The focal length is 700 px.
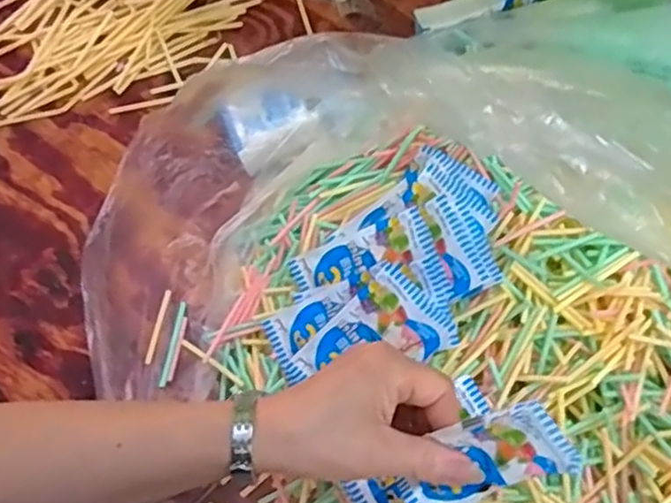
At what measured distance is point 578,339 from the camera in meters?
0.458

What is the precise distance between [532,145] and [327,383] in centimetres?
17.1

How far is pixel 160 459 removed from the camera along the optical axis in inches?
14.33

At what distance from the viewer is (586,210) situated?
378 mm

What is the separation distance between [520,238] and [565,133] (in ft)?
0.428

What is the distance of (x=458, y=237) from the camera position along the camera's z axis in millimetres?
467

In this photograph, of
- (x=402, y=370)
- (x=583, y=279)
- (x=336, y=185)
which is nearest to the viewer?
(x=402, y=370)

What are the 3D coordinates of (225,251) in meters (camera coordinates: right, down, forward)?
(-0.084, 0.000, 0.538)

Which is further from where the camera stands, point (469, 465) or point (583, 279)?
point (583, 279)

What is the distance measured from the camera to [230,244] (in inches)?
21.35

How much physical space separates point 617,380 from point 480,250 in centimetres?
11.9

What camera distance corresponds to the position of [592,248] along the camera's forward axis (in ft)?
1.537

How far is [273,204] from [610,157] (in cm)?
26.2

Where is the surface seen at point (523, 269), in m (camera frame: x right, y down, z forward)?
(0.127, 0.012, 0.471)

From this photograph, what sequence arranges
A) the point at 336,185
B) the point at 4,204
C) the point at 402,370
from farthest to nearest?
the point at 4,204, the point at 336,185, the point at 402,370

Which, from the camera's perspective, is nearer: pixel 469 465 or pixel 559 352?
pixel 469 465

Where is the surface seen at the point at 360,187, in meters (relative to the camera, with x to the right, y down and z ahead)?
(0.019, -0.048, 0.525)

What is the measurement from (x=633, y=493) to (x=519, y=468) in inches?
5.39

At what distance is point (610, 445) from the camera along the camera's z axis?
17.37 inches

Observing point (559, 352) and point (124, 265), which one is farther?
point (124, 265)

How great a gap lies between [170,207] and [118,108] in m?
0.119

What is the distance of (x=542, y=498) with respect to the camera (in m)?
0.449

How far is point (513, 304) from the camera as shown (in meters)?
0.467
